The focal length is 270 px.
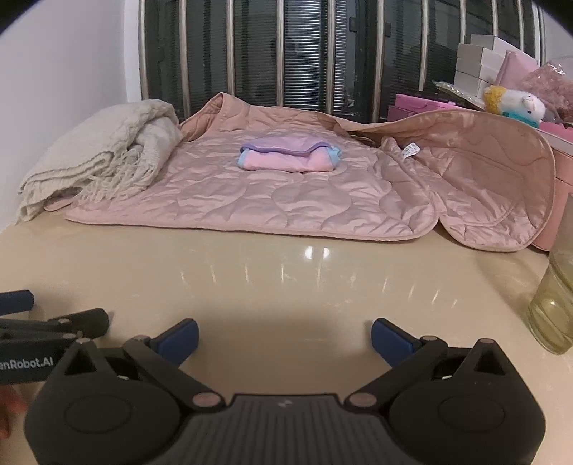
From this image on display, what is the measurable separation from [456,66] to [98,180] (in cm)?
89.6

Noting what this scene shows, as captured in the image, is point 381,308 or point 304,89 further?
point 304,89

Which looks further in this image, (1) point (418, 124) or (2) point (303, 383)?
(1) point (418, 124)

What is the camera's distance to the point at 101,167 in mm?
301

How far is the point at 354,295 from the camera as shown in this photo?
18.1 cm

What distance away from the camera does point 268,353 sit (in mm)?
145

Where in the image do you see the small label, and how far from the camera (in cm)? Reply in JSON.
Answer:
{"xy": [410, 150], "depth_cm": 35.2}

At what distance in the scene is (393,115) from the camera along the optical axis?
0.597 m

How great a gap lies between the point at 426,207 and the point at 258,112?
564 mm

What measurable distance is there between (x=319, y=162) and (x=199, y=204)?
17.4 cm

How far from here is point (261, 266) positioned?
207 millimetres

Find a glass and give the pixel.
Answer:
(554, 307)

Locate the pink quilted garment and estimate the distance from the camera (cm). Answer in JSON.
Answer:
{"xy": [286, 193], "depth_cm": 29.6}

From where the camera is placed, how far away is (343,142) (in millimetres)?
504

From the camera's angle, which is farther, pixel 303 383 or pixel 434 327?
pixel 434 327

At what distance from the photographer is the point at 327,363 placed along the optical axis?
140 millimetres

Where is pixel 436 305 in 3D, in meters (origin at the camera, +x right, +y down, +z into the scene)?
(0.111, 0.035, 0.171)

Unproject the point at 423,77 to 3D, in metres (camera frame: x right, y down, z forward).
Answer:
(0.390, -0.514, 0.550)

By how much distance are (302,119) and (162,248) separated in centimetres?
57.3

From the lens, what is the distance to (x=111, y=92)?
58.1 cm
